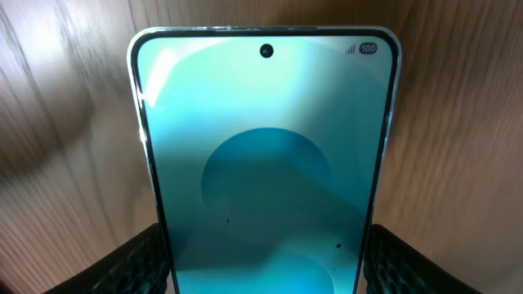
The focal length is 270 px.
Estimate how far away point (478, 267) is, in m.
0.365
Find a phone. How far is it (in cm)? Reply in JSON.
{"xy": [264, 100], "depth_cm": 7.3}
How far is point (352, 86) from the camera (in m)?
0.073
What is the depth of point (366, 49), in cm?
7.0
